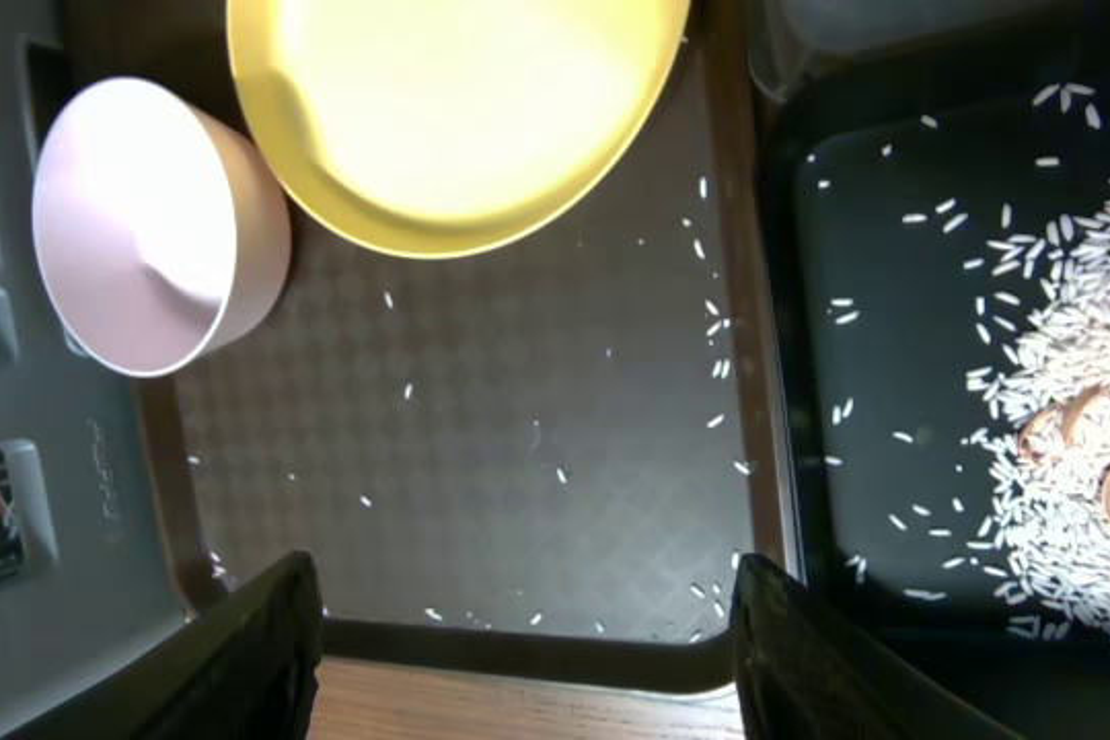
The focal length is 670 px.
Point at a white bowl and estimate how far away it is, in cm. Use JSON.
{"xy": [161, 206], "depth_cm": 31.9}
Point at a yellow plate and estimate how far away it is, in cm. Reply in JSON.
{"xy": [445, 112], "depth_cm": 25.6}
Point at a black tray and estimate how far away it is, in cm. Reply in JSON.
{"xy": [891, 360], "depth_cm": 21.2}
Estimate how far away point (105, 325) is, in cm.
30.1
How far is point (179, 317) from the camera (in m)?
0.317
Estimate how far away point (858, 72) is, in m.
0.200
